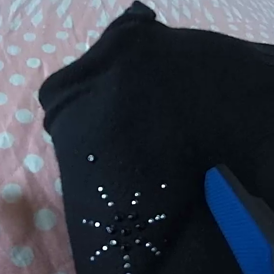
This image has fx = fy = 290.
Prompt: From where this photo was taken, how far away is point (211, 25)?
Response: 10.4 inches.

Prompt: From where this photo was taken, how far away is point (38, 11)?
Response: 8.2 inches.

Prompt: From where this photo was taken, how far away is point (230, 204)?
Response: 3.9 inches.

